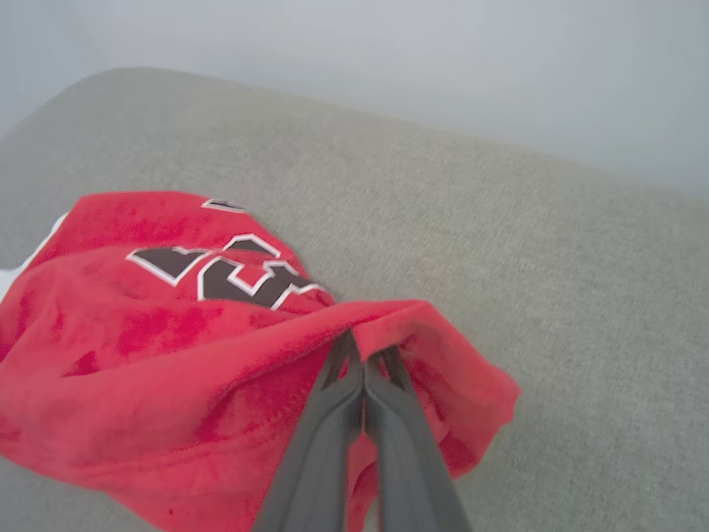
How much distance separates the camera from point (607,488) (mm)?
Point (607,488) sits about 180 mm away.
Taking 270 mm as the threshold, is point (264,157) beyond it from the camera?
yes
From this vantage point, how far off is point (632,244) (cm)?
Close to 25.7 cm.
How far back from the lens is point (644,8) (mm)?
Roughly 333 mm.
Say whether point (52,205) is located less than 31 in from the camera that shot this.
yes
